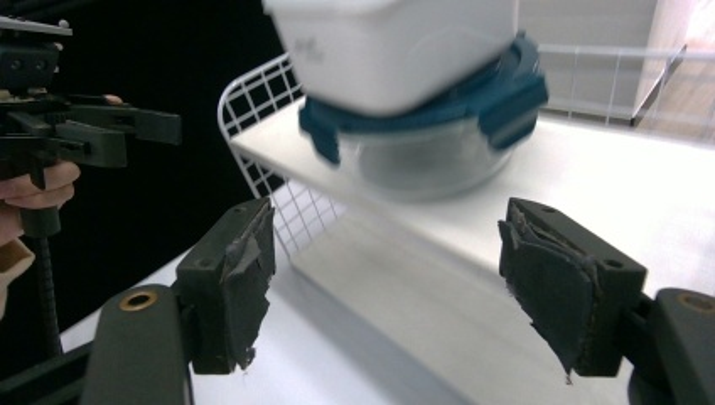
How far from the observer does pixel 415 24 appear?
0.180 meters

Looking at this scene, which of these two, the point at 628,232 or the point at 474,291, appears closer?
the point at 628,232

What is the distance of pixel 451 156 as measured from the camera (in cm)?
22.7

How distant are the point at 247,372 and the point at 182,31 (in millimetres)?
995

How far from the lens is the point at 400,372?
361 millimetres

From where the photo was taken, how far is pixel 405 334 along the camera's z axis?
0.374 metres

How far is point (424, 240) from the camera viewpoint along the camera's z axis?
8.57 inches

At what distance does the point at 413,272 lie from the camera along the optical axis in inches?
16.97

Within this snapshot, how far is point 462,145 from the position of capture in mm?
226

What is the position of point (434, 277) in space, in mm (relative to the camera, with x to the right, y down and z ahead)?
(88, 86, 418)

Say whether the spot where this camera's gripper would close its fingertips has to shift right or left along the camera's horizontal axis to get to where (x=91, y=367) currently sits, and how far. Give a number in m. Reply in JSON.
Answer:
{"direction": "left", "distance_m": 0.049}

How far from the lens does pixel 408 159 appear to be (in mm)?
237

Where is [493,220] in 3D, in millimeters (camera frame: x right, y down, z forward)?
(80, 11, 214)

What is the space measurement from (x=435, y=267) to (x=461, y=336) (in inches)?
3.60

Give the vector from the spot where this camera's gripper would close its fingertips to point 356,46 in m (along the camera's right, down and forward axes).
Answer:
(-0.009, -0.084, 0.070)

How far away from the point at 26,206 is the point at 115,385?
0.356m

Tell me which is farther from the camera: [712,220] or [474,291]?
[474,291]

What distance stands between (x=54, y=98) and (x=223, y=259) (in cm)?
30.7

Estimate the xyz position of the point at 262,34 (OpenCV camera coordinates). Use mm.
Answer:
(-317, -561, 1224)

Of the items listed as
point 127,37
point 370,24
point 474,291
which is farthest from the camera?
point 127,37

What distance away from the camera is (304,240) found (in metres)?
0.538

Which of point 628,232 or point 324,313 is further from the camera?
point 324,313

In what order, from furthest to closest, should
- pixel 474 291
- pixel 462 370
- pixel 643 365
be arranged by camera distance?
pixel 474 291 > pixel 462 370 > pixel 643 365

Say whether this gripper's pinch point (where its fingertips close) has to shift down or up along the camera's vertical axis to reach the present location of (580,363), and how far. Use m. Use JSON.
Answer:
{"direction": "down", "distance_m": 0.024}

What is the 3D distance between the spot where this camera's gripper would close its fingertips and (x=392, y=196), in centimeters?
13.3

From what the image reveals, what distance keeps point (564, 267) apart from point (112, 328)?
83 millimetres

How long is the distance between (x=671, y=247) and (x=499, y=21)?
151 mm
